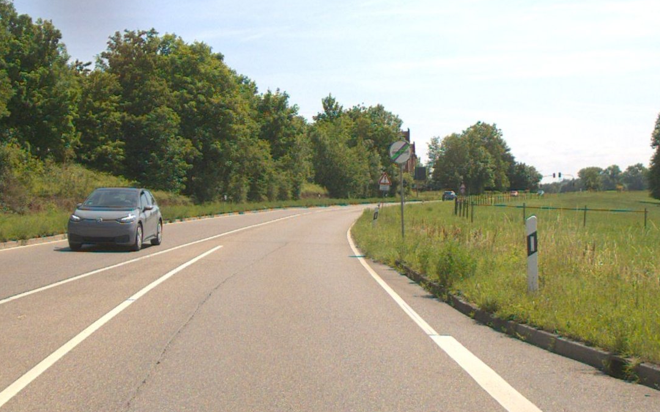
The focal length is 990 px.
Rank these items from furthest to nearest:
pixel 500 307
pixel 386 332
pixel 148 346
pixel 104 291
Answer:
1. pixel 104 291
2. pixel 500 307
3. pixel 386 332
4. pixel 148 346

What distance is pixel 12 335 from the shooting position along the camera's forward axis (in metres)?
10.2

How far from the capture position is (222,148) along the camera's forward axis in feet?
240

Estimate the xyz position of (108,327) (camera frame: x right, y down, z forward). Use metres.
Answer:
(-2.47, 1.30, 10.91)

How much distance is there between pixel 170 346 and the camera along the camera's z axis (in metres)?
9.82

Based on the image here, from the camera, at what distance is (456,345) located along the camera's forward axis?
1029cm

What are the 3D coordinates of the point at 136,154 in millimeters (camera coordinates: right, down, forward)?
(-14004, -3504, 70446)

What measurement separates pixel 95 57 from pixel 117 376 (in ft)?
211

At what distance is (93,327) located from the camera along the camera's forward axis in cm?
1089

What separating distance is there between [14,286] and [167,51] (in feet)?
200

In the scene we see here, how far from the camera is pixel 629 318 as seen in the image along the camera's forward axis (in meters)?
9.24

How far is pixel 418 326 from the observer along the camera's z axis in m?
11.6

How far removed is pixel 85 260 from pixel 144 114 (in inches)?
2059

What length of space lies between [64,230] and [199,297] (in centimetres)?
1657

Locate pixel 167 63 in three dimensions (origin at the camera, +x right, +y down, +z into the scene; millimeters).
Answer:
(-11679, -9732, 70296)

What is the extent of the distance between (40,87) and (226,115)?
63.3 feet

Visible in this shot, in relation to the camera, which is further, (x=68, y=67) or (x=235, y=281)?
(x=68, y=67)

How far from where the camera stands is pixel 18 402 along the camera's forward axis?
23.3 feet

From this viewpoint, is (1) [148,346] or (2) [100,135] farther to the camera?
(2) [100,135]

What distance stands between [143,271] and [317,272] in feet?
11.2

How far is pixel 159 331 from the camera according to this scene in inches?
428

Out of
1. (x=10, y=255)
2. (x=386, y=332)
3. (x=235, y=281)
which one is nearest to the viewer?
(x=386, y=332)

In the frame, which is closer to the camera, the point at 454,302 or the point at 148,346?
the point at 148,346
